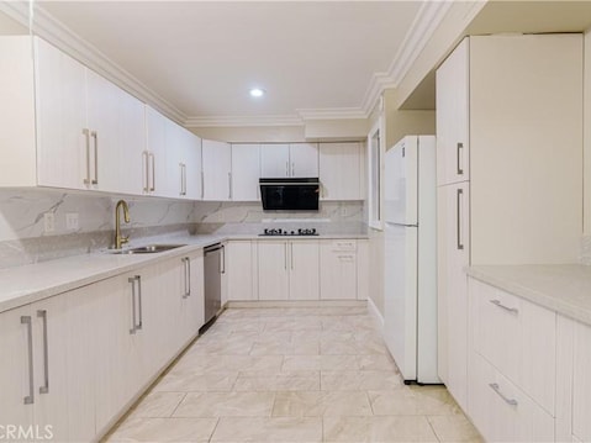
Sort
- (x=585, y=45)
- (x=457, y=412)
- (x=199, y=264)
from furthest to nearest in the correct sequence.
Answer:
(x=199, y=264) > (x=457, y=412) > (x=585, y=45)

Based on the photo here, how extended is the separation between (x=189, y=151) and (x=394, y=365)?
2967 millimetres

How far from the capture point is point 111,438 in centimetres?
192

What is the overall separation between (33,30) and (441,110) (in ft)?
8.33

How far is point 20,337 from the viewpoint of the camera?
1.34m

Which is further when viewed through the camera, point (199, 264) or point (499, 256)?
point (199, 264)

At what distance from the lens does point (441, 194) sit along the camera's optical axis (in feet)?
7.02

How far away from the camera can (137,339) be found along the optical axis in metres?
2.21

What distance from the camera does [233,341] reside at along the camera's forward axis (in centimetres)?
334

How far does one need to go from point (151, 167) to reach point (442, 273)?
2.38 meters

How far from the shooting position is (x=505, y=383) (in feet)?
4.68

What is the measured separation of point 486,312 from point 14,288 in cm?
202

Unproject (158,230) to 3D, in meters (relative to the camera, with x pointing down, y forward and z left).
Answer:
(0.10, 3.92, 1.48)

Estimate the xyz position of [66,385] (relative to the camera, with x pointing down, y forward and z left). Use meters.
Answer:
(0.71, 1.57, 0.98)

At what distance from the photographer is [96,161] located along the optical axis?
2192 mm

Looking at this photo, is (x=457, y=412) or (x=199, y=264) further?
(x=199, y=264)

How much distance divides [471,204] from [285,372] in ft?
5.91

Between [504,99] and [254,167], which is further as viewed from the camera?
[254,167]

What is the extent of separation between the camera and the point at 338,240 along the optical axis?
14.1 feet

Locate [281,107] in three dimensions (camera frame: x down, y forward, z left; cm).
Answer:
(-134, 414, 15)

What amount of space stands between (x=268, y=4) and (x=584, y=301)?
7.07 ft

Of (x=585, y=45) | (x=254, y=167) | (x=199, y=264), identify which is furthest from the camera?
(x=254, y=167)

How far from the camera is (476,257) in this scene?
71.3 inches
